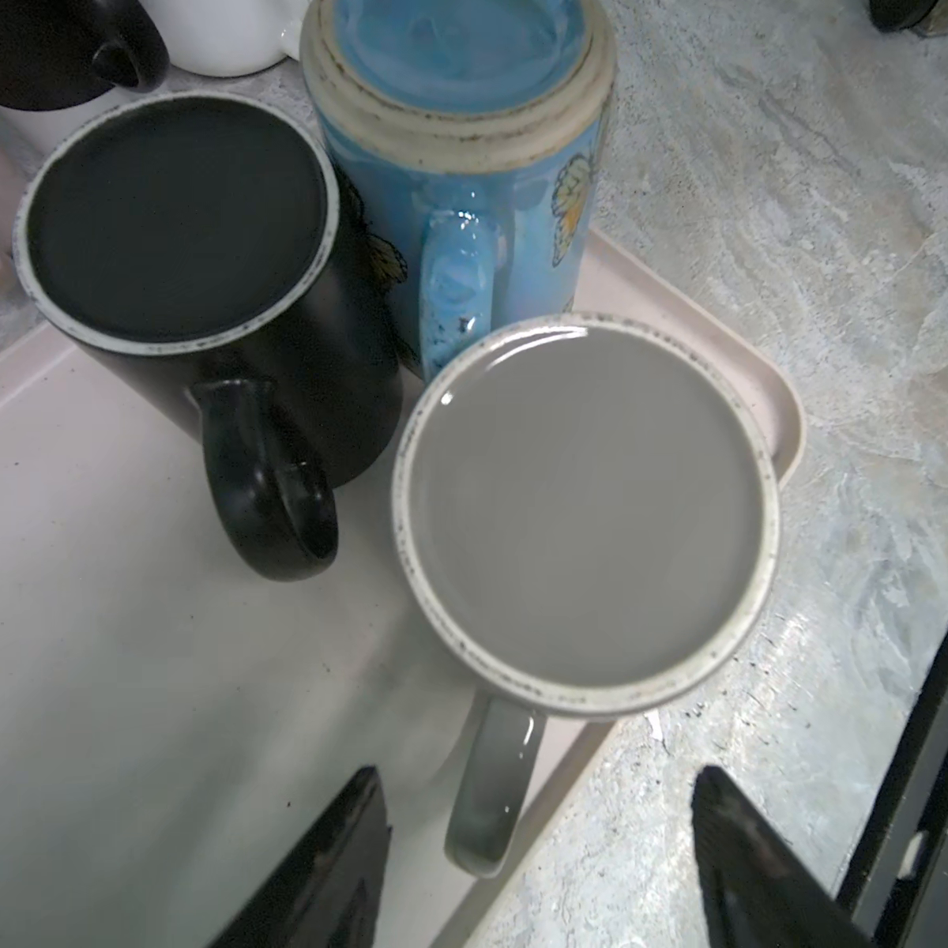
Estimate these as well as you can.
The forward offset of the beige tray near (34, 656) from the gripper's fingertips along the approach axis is 8.3 cm.
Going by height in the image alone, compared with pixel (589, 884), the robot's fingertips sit higher.
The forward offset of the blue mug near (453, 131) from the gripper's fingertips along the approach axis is 9.3 cm.
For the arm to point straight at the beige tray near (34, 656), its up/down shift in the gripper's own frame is 5.1 cm down.
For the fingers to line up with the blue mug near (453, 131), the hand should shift 2.1 cm left.
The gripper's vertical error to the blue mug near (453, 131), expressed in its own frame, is 10.2 cm up.
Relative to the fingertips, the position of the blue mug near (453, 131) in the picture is higher.
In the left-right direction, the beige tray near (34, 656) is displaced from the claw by 18.2 cm left.
